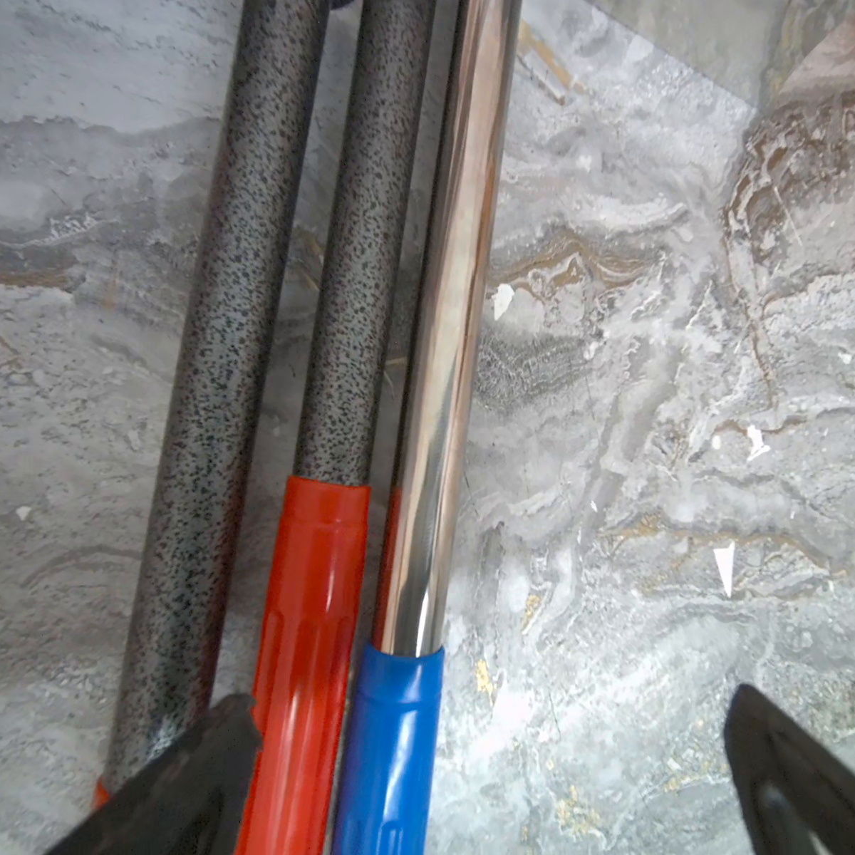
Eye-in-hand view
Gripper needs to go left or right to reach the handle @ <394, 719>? Left
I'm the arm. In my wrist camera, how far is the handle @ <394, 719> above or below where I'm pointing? 3.8 cm down
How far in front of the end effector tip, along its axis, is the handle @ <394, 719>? About 2.4 cm
